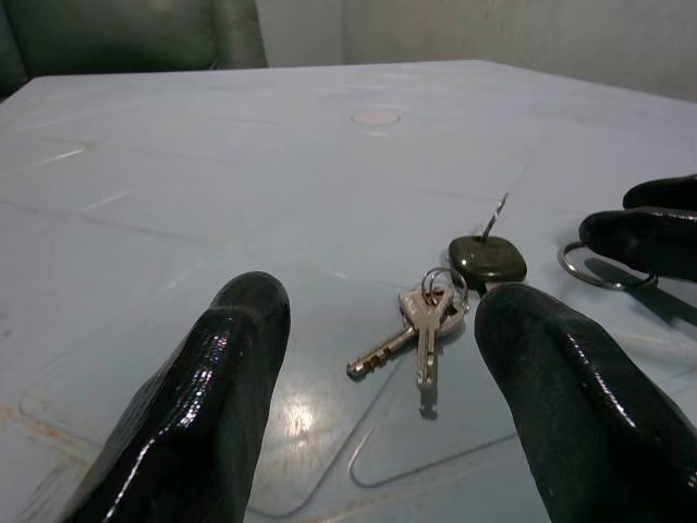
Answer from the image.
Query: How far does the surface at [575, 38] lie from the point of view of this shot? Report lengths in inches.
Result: ~32.7 inches
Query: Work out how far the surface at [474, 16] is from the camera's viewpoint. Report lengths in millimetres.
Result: ~981 millimetres
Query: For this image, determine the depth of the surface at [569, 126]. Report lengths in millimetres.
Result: ~426 millimetres
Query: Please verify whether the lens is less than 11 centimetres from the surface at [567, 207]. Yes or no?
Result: no
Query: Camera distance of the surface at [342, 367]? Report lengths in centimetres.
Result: ~15.5 centimetres
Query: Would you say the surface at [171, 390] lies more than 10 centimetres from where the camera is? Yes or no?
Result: no
